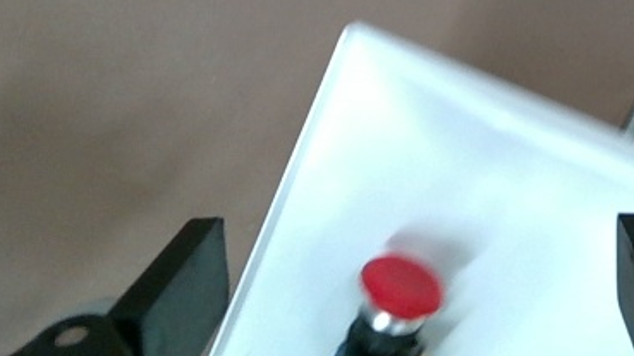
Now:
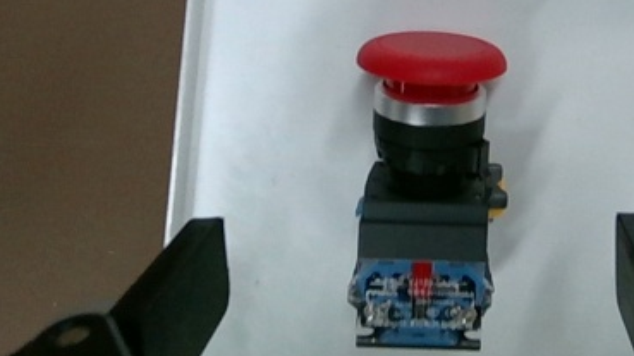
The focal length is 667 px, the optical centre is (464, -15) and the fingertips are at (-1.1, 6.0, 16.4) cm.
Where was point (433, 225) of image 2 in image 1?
out of view
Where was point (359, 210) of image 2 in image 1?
out of view
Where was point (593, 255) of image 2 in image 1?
out of view
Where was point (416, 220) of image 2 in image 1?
out of view
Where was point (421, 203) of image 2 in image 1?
out of view
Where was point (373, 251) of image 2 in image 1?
out of view
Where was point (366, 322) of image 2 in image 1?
out of view
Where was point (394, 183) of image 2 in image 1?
[359, 349]
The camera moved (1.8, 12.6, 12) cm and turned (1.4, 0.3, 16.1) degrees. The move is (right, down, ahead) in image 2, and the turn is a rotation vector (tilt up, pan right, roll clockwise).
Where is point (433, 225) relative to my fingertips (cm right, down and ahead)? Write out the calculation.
Match in image 1: out of view, so can't triangulate
Depth: about 16.4 cm
Right of the camera = (x - centre x) * depth / focal length = (433 - 464) * 16.4 / 667 = -0.8 cm
Down from the camera = (y - centre y) * depth / focal length = (225 - (-15)) * 16.4 / 667 = 5.9 cm
Offset = (right, down, depth) - fingertips = (-0.8, 5.9, 16.4) - (-1.1, 6.0, 16.4) = (0.3, -0.1, 0.0) cm
If I closed now, would that point be between the fingertips? yes
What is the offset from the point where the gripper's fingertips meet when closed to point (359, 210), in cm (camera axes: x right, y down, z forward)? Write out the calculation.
Match in image 1: out of view, so can't triangulate
Depth: about 16.8 cm
Right of the camera = (x - centre x) * depth / focal length = (359 - 464) * 16.8 / 667 = -2.6 cm
Down from the camera = (y - centre y) * depth / focal length = (210 - (-15)) * 16.8 / 667 = 5.7 cm
Offset = (right, down, depth) - fingertips = (-2.6, 5.7, 16.8) - (-1.1, 6.0, 16.4) = (-1.5, -0.3, 0.4) cm
If I closed now, would that point be between the fingertips? yes
